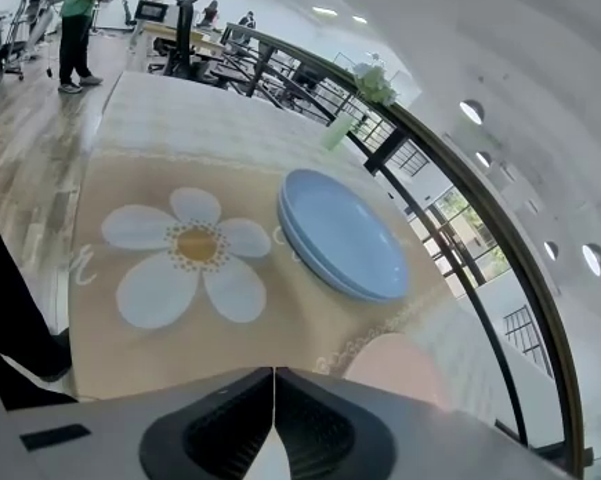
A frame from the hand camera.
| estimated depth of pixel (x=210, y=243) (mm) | 204 |
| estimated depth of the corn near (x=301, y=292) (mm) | Not in the image. |
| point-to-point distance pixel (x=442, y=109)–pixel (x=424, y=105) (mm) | 479 |
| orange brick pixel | Not in this picture. |
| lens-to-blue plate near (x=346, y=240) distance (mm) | 353 |
